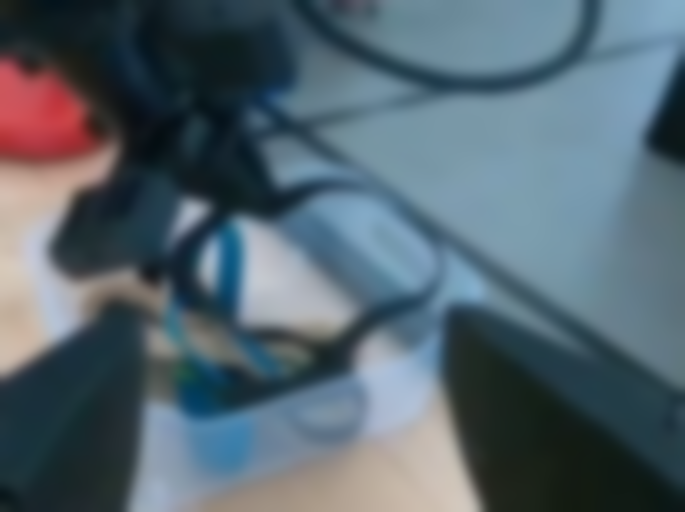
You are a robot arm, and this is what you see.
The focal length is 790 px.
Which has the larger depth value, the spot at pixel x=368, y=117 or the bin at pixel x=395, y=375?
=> The spot at pixel x=368, y=117.
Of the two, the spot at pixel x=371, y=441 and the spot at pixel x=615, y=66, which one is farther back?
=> The spot at pixel x=615, y=66.
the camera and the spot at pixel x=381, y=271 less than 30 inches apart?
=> Yes.
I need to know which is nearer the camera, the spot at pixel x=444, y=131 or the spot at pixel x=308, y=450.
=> The spot at pixel x=308, y=450.
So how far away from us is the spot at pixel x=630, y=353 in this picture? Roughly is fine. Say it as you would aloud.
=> Seventy-one inches.
